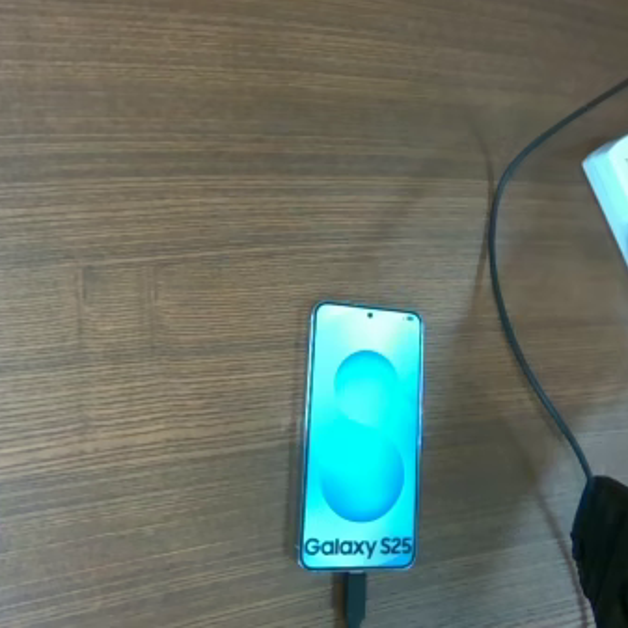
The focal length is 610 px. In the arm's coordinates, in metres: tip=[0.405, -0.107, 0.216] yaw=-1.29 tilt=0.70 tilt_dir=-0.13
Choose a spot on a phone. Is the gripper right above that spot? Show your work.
Phone: at (360, 472)
Where the gripper would land: (147, 432)
Error right in the picture ≈ 0.116 m
Error up in the picture ≈ -0.022 m
Picture right, in the arm's axes = (cos(yaw), sin(yaw)) = (cos(-1.29), sin(-1.29)) = (0.277, -0.961)
Picture up, in the arm's axes = (-sin(yaw), cos(yaw)) = (0.961, 0.277)
Move = error right * picture right + error up * picture up = 0.116 * (0.277, -0.961) + (-0.022) * (0.961, 0.277) = (0.011, -0.118) m
New position = tip + move = (0.405, -0.107) + (0.011, -0.118) = (0.416, -0.225) m
Length of the move = sqrt(0.011^2 + (-0.118)^2) = 0.119 m
Lined up (within 0.02 m)? 0.119 >= 0.02, so no
